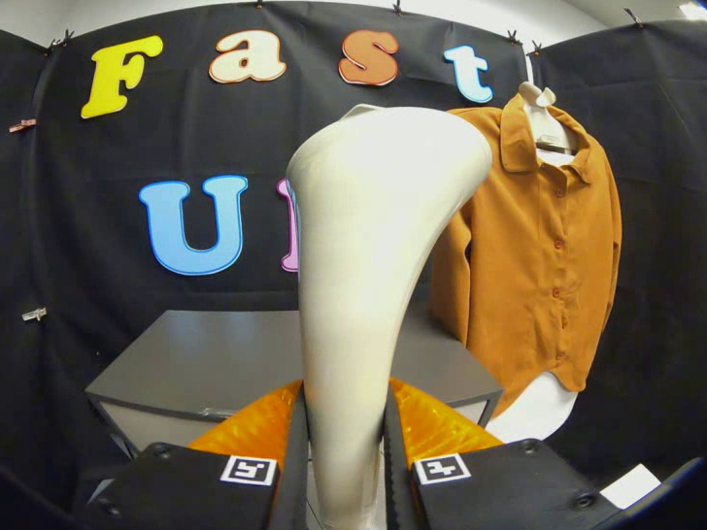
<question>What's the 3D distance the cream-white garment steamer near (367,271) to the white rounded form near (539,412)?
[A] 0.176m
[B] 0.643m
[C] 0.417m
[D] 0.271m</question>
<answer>B</answer>
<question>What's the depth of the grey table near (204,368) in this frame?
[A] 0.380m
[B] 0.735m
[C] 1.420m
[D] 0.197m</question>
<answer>A</answer>
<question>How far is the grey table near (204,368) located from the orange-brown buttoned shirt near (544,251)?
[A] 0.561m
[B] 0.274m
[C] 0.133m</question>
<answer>A</answer>
